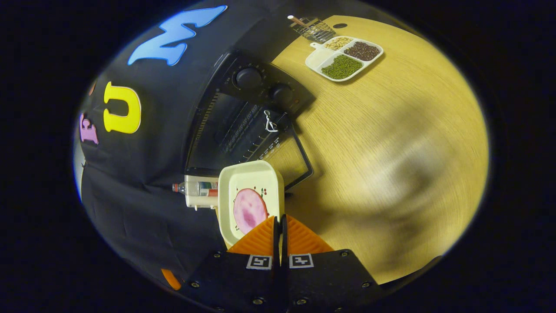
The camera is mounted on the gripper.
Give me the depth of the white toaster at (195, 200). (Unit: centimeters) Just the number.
45.1
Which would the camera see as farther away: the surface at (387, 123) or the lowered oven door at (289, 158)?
lowered oven door at (289, 158)
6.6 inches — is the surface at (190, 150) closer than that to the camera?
no
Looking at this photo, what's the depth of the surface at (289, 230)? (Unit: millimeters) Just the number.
108
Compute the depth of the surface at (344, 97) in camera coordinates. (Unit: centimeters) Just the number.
19.7
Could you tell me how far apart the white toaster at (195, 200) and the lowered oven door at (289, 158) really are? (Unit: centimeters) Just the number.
44.6
